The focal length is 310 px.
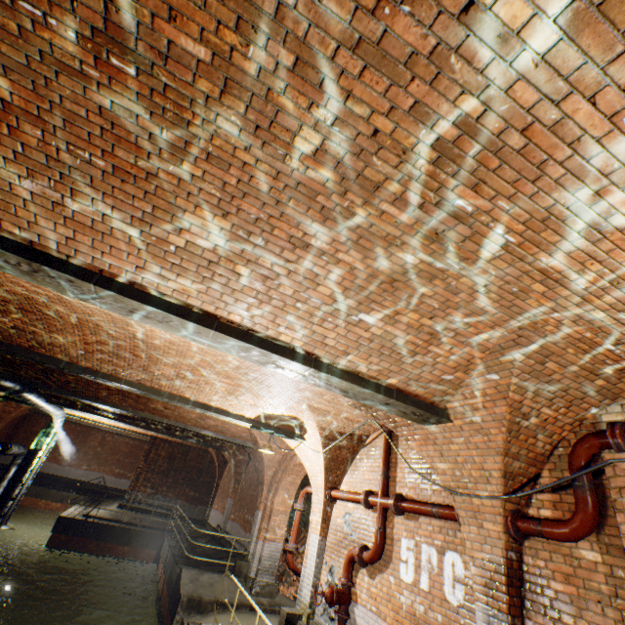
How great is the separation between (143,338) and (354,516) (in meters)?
6.07

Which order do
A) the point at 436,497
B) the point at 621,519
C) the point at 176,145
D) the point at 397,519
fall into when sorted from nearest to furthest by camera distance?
the point at 176,145 < the point at 621,519 < the point at 436,497 < the point at 397,519

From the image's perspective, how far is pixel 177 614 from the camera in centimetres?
872

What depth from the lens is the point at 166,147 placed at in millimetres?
2156

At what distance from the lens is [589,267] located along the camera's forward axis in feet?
7.52

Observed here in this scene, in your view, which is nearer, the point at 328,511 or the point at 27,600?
the point at 328,511

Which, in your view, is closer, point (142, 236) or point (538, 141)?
point (538, 141)

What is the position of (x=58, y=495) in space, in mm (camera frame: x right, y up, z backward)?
(-18100, -13028, -22234)

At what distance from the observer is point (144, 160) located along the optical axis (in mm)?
2262

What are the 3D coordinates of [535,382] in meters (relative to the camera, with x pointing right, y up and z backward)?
(2.56, -0.80, -3.58)

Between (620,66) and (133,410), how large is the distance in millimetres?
13473

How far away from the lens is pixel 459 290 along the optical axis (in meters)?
2.79

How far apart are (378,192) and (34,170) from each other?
265 centimetres

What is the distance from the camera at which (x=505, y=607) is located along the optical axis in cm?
380

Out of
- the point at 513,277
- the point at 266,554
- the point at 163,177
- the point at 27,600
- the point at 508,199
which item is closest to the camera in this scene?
the point at 508,199

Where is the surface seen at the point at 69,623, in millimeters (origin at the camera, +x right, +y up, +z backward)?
(-10647, -13647, -13711)

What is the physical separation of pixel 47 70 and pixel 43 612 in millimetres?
21064

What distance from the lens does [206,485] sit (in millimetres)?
19828

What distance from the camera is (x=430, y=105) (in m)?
1.62

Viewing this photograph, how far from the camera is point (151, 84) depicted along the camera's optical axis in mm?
1833

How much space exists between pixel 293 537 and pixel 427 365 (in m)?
8.09

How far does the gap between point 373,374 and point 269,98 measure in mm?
3222

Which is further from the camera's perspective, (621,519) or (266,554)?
(266,554)
